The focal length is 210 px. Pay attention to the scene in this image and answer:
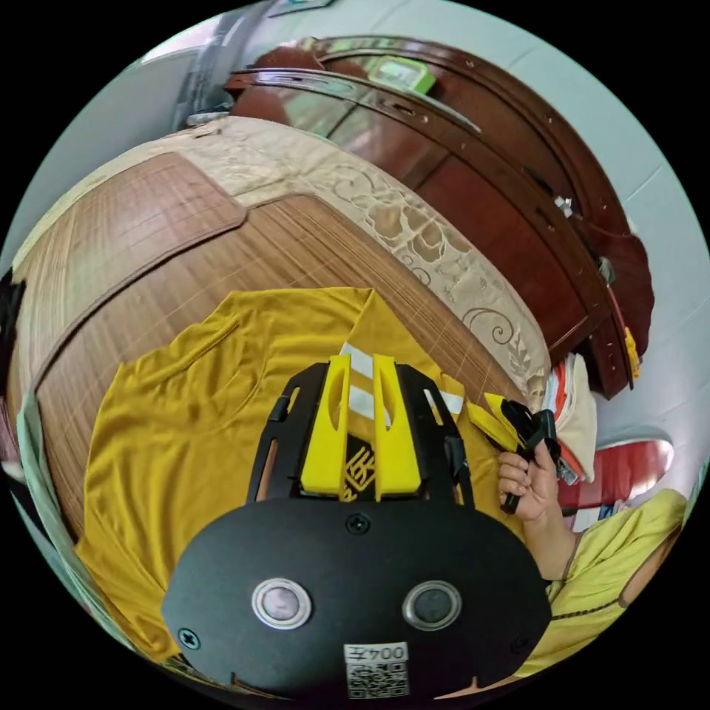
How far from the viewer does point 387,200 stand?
54.6 centimetres

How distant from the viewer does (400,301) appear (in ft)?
1.57

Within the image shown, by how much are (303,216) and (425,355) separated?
473 millimetres

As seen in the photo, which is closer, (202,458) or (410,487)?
(410,487)

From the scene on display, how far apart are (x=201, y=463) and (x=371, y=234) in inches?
25.43

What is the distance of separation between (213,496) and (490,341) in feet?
2.39

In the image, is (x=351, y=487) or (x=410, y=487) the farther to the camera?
(x=351, y=487)

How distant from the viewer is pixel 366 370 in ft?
1.12

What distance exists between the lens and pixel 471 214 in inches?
20.82

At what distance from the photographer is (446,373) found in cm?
45.2

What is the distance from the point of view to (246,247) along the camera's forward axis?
0.36m

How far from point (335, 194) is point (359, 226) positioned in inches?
6.47

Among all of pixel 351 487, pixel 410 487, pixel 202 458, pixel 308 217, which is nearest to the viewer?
pixel 410 487

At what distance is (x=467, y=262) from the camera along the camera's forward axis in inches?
21.67

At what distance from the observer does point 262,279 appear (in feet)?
1.16

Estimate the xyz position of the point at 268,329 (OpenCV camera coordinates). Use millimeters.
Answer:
(-148, -52, 316)

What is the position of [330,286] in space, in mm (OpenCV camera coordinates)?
(-61, -156, 414)

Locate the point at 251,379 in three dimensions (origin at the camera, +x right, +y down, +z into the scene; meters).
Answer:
(-0.158, 0.026, 0.278)

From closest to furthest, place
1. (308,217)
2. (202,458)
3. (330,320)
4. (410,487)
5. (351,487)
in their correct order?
(410,487)
(202,458)
(351,487)
(330,320)
(308,217)

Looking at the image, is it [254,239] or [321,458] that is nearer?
[321,458]

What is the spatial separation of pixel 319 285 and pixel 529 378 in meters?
0.70

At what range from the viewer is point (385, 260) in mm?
515

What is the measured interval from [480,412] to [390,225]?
0.56m
